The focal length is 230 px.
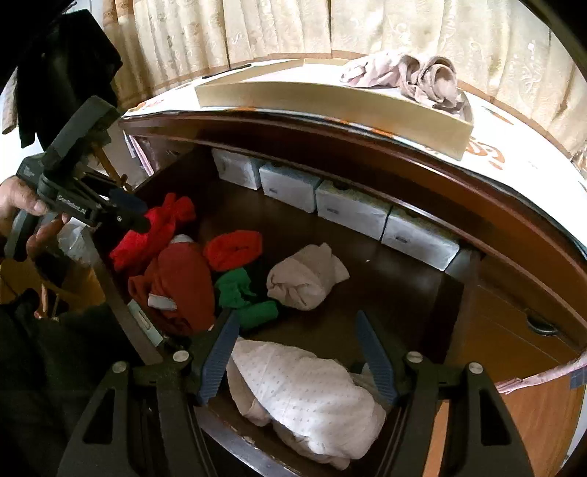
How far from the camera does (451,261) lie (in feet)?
0.721

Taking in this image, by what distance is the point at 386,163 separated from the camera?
14.4 centimetres

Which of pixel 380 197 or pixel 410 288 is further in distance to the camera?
pixel 410 288

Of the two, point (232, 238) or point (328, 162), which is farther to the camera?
point (232, 238)

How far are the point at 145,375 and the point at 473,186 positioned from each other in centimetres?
20.2

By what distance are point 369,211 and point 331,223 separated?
6.5cm

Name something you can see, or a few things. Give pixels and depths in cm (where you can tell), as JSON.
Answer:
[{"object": "flat beige box", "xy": [330, 99], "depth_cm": 14.4}, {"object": "handle", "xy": [539, 327]}, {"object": "white dotted garment", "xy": [305, 396], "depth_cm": 12.0}]

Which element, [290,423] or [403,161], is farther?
[403,161]

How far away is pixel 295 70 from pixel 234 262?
1.239 ft

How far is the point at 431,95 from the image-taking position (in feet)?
0.591

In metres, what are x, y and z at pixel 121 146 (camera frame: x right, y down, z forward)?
(-1.252, -0.759, 1.111)

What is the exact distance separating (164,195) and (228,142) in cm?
15.5

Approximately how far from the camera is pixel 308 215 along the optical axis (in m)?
0.315

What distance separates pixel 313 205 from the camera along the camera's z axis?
0.986 ft

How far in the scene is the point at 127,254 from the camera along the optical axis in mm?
212

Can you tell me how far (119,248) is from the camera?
0.687 ft

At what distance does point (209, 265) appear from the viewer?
0.228 metres

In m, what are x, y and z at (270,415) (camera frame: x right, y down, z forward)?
(-0.017, 0.105, 0.118)
